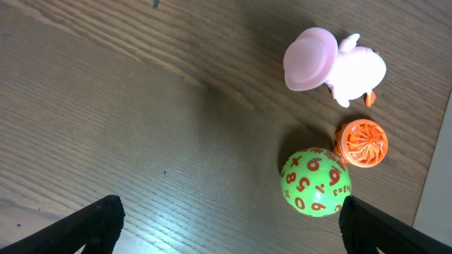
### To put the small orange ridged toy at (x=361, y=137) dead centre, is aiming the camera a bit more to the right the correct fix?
yes

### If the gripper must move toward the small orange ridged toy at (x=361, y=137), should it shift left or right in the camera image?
right

